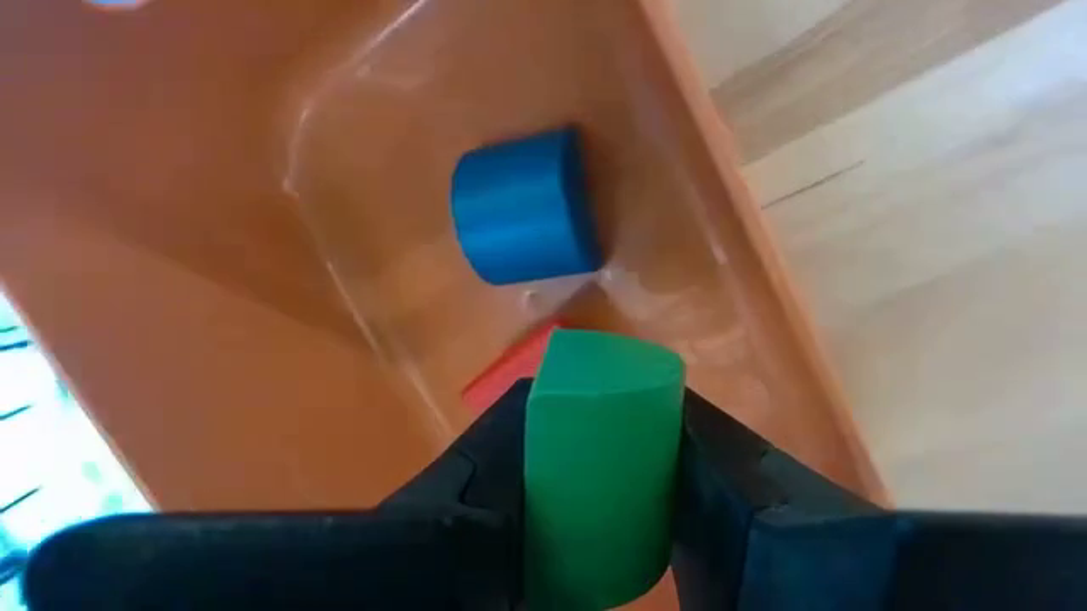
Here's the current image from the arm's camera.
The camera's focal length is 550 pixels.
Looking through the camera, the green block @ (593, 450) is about 7.0 centimeters away.
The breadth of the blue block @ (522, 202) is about 3.5 centimeters.
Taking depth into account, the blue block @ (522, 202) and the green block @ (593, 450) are 7.6 centimeters apart.
